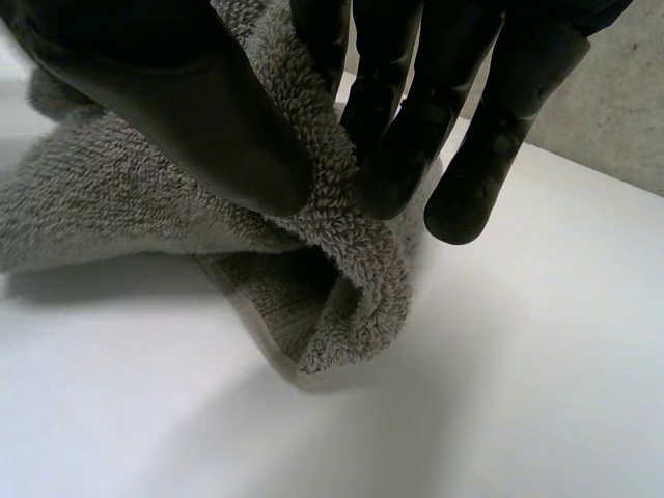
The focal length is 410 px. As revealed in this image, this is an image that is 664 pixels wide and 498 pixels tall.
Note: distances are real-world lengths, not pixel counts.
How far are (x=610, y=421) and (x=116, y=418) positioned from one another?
228mm

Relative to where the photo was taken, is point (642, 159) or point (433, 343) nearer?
point (433, 343)

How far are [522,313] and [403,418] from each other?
0.119 metres

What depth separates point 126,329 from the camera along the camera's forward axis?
20.1 cm

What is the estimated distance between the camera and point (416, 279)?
260 mm

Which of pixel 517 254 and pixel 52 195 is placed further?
pixel 517 254

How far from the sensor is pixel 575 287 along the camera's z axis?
291 millimetres

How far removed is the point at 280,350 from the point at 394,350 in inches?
2.34

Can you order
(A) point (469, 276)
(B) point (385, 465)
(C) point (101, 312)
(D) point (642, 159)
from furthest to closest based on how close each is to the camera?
(D) point (642, 159) > (A) point (469, 276) > (C) point (101, 312) > (B) point (385, 465)

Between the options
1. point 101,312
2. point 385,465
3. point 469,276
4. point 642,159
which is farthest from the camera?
point 642,159

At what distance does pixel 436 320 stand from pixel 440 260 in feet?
0.187

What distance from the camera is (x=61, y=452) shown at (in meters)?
0.154

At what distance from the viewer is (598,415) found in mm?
199

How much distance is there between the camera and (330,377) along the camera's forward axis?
0.194 metres

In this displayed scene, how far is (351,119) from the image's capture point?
144mm

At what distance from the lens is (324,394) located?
186mm

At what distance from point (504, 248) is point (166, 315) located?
24.7 centimetres

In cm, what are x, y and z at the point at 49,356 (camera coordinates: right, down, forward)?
(-12.8, 5.1, 18.5)

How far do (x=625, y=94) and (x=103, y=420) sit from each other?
65.2 centimetres

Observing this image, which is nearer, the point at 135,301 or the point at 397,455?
the point at 397,455

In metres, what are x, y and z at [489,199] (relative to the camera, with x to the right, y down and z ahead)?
(0.045, -0.013, 0.115)

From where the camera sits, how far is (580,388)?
0.696 ft

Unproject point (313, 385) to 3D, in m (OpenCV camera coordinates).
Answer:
(-0.007, 0.065, 0.189)
